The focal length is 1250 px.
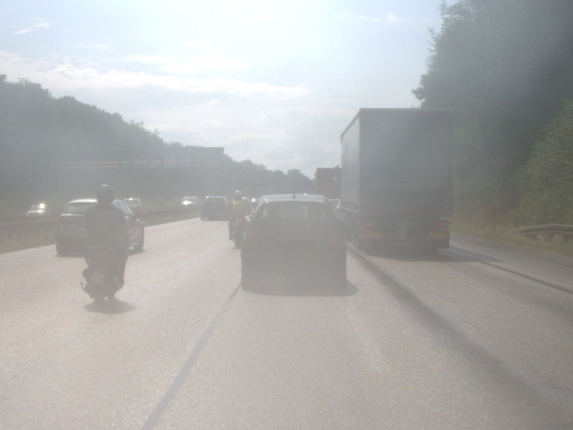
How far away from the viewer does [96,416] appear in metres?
8.67

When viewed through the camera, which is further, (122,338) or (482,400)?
(122,338)

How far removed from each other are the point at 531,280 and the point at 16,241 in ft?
54.9

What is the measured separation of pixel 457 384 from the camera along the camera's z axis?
10315 millimetres

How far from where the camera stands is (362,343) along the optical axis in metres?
13.0

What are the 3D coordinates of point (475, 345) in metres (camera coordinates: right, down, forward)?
(1.93, 1.32, 12.75)

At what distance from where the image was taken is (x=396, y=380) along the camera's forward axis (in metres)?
10.5

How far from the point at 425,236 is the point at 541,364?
2237 cm

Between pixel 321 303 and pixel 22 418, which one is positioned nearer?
pixel 22 418

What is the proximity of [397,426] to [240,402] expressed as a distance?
1.28 metres

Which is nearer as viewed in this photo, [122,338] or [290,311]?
[122,338]

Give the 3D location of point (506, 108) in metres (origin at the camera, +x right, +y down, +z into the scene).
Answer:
(12.25, -5.90, 69.66)

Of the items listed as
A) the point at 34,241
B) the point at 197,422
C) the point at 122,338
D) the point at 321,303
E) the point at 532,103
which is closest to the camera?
the point at 197,422

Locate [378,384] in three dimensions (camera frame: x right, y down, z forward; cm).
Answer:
(75, 136, 1015)

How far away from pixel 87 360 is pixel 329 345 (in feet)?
8.68

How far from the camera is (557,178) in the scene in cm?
5412

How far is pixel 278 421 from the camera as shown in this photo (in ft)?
28.1

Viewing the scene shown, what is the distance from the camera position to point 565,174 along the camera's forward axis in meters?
52.7

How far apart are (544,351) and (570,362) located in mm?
864

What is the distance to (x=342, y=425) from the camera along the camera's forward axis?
27.7ft

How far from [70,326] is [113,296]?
2258 mm

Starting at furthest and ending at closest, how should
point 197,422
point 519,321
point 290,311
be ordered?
point 290,311, point 519,321, point 197,422

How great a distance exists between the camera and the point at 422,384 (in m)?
10.3
